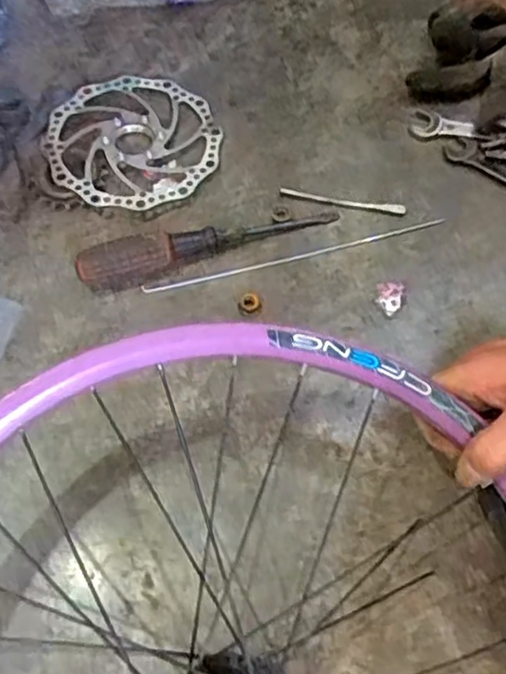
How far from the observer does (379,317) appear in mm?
519

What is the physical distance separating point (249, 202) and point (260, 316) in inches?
4.27

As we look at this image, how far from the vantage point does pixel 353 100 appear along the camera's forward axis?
0.610 meters

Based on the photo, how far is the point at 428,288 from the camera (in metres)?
0.526

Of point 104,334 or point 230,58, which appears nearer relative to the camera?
point 104,334

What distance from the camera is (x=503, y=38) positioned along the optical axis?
586 millimetres

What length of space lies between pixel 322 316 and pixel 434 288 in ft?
0.304

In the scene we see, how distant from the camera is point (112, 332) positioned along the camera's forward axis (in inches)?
20.40

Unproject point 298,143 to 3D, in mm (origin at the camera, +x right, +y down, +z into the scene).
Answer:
(40, -173, 592)

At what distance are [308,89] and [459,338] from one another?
0.277 metres

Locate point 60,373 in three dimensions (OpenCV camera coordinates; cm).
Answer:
(-10.8, 2.1, 37.3)

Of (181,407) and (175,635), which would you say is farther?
(181,407)

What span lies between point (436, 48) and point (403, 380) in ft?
1.204

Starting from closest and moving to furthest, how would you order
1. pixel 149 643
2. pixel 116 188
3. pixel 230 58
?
1. pixel 149 643
2. pixel 116 188
3. pixel 230 58

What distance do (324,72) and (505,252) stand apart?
0.241m

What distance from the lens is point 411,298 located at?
0.524 metres

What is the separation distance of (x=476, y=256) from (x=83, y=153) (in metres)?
0.342

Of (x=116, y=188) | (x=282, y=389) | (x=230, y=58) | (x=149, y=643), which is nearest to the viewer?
(x=149, y=643)

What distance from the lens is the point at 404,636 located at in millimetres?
427

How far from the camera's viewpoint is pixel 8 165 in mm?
587

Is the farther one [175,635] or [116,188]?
[116,188]

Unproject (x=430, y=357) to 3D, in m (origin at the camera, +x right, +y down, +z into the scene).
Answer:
(0.134, 0.016, 0.500)

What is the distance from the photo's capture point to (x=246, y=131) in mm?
598
